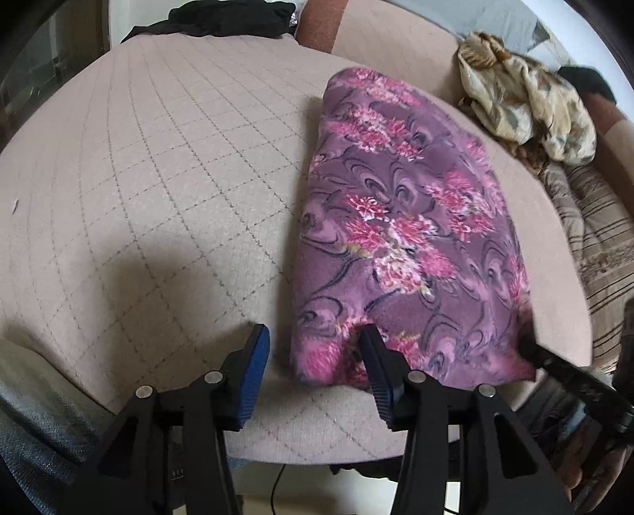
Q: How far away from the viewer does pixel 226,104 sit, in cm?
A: 21.0 cm
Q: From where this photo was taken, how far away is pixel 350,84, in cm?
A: 18.7 cm
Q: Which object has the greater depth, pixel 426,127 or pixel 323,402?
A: pixel 426,127
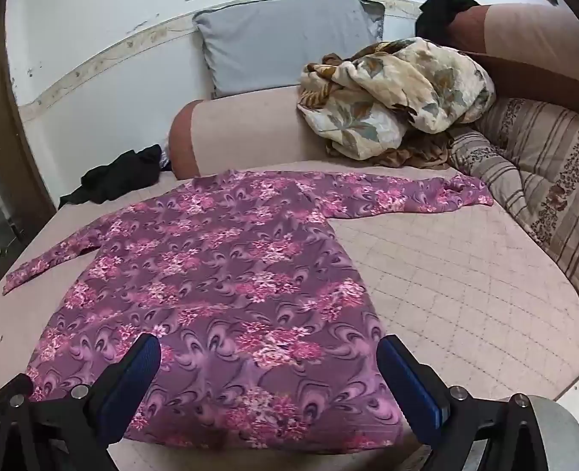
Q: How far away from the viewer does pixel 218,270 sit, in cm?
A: 34.7 cm
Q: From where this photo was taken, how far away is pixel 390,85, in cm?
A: 49.3 cm
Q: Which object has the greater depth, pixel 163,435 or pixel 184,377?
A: pixel 184,377
